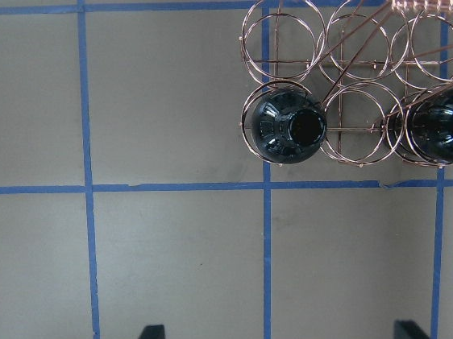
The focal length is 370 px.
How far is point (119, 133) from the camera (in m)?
0.50
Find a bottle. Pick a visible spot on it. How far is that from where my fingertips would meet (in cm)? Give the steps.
Where the fingertips would meet: pixel (277, 330), depth ≈ 16.0 cm
Bottle: pixel (288, 118), depth ≈ 25.4 cm
Forward = object depth - fingertip depth = 25.4 - 16.0 = 9.4 cm
Right of the fingertips ≈ 1.4 cm
Down from the fingertips ≈ -10.9 cm
Distance = √(forward² + right² + down²) = √(9.4² + 1.4² + (-10.9)²) = 14.5 cm
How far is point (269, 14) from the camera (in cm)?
47.6
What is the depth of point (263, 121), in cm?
33.2
